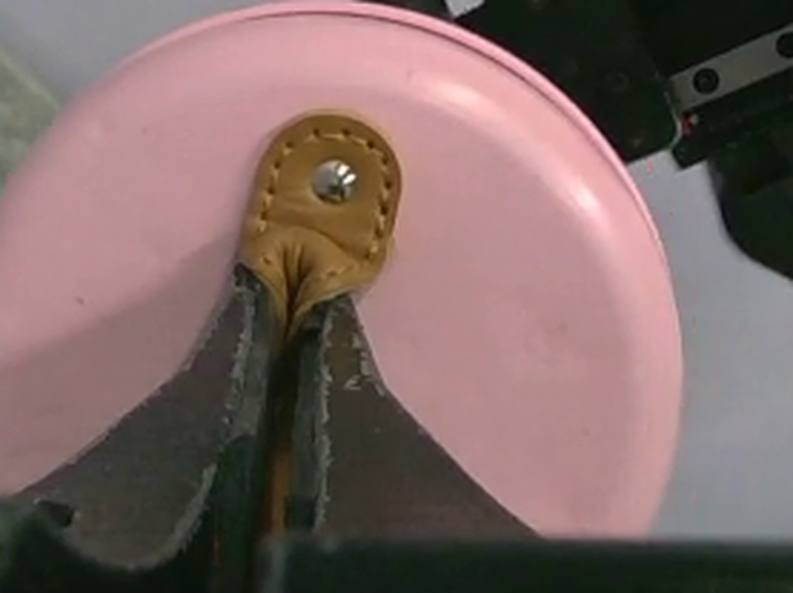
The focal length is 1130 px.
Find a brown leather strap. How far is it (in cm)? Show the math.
Position in the image: (327, 184)
Edge pixels: (249, 207), (391, 239)
Size in the image = √((391 - 249)² + (239 - 207)²) = 146 px
Actual size ≈ 1.9 cm
Distance = focal length · actual size / size in the image = 1130 · 1.9 / 146 = 14.7 cm
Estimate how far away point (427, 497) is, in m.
0.08
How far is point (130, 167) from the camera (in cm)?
15.3
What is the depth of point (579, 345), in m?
0.15
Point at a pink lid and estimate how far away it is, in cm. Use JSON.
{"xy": [516, 316], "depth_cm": 15.4}
